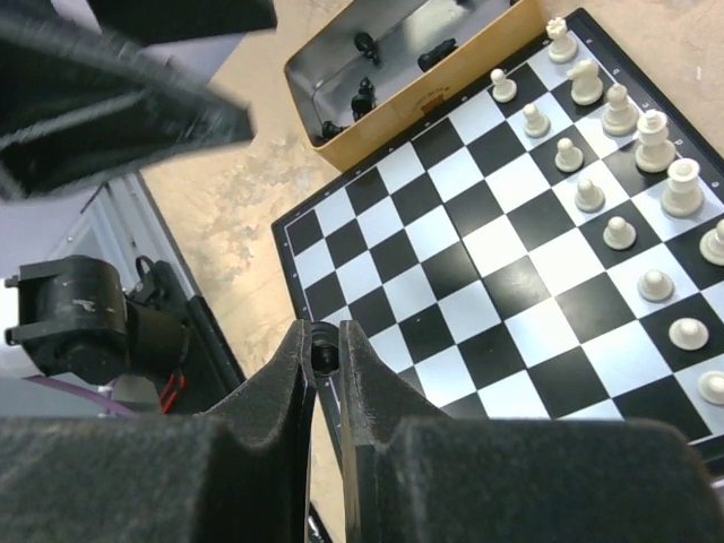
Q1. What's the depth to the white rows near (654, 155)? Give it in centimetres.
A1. Its depth is about 28.0 cm.

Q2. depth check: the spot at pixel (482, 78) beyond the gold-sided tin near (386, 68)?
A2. No.

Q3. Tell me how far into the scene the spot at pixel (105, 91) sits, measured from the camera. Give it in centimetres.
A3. The spot at pixel (105, 91) sits about 14.3 cm away.

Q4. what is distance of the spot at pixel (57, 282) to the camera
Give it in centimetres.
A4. Its depth is about 34.6 cm.

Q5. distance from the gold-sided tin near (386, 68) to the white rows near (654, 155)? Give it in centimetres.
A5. Straight line: 23.7 cm.

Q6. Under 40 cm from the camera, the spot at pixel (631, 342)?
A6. Yes.

